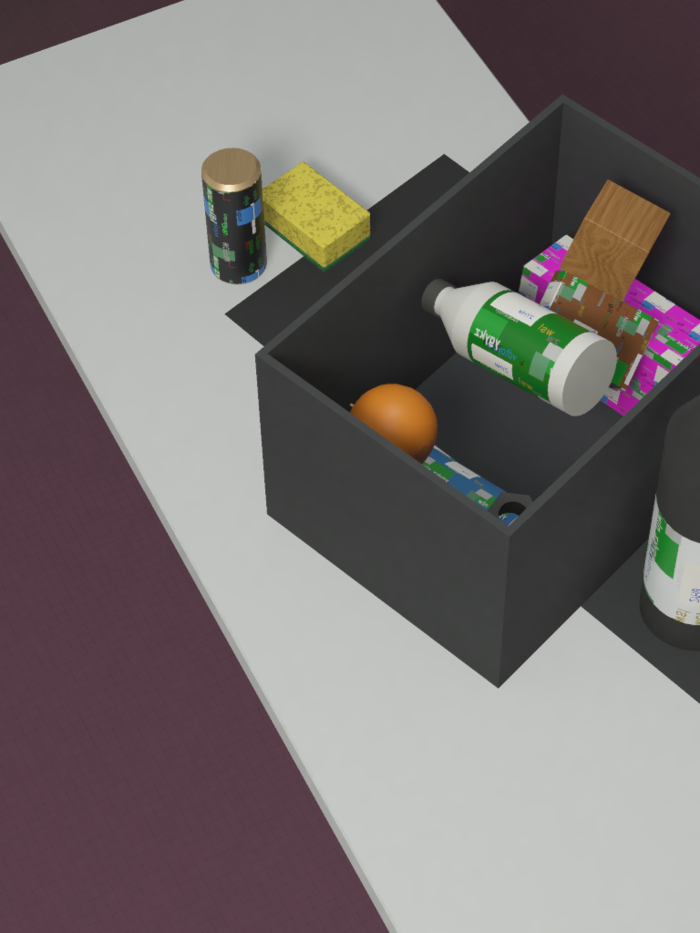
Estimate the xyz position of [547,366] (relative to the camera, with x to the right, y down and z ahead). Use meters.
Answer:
(0.157, -0.079, 1.850)

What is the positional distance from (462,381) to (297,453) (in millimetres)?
253

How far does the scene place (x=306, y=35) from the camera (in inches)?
92.38

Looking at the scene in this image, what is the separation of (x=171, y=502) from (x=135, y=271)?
268 millimetres

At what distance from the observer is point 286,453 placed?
1895 mm

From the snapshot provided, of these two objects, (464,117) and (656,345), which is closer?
(656,345)

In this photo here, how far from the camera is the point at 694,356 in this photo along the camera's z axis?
5.952ft

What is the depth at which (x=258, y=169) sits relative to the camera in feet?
6.756

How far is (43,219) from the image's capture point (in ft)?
7.235

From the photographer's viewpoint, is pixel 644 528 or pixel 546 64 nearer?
pixel 644 528

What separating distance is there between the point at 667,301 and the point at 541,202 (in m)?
0.146

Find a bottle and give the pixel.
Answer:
(525, 343)

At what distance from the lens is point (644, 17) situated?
3.672 meters

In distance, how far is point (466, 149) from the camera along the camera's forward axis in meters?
2.250

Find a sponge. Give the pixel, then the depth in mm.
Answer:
[314, 216], 2151 mm

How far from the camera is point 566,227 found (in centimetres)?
209.2

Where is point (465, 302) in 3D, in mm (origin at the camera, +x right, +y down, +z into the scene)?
(94, -134, 1903)

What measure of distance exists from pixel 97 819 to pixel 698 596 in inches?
47.82
